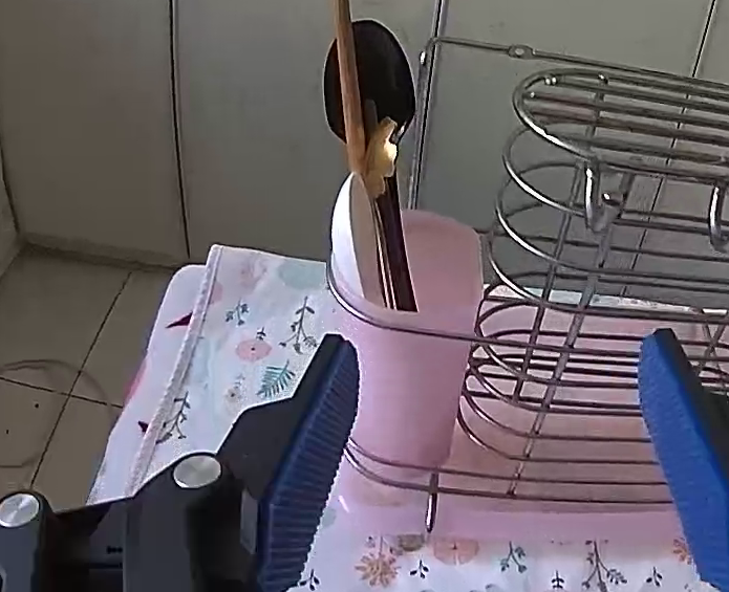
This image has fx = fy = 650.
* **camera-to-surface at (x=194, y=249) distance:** 114.4 cm
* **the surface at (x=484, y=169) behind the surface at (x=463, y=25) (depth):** 14.8 cm
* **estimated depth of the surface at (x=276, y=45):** 87.7 cm
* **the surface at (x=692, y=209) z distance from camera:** 98.7 cm
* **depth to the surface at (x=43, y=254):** 121.2 cm
